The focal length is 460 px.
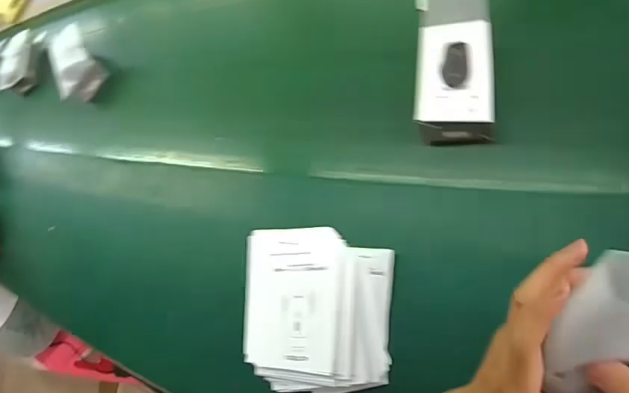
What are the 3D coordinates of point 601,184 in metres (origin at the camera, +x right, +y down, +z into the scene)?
(0.290, -0.002, 0.399)

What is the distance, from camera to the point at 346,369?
39.6 centimetres

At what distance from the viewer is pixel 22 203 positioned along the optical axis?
81.6 cm

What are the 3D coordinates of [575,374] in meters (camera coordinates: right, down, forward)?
(0.170, 0.121, 0.248)

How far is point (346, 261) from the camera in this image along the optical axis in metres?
0.417

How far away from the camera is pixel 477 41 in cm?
41.7

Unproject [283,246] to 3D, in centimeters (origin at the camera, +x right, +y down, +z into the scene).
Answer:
(-2.9, 4.9, 44.5)

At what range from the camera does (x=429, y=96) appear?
16.49 inches

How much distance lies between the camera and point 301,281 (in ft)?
1.398

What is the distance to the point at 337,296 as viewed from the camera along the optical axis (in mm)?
403

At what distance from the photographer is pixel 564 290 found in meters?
0.216

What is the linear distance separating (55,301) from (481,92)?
0.830m

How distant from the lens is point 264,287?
0.443 m
